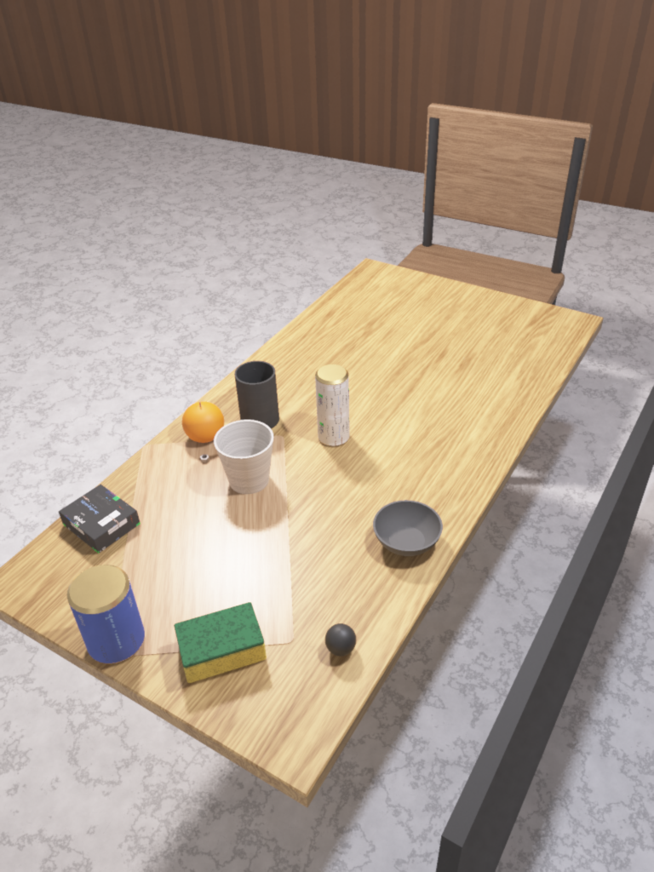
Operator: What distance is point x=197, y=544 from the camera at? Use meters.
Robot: 1.111 meters
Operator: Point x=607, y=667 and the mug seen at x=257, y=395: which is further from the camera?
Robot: point x=607, y=667
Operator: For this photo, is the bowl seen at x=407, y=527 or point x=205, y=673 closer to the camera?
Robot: point x=205, y=673
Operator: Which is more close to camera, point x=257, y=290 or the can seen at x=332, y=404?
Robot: the can seen at x=332, y=404
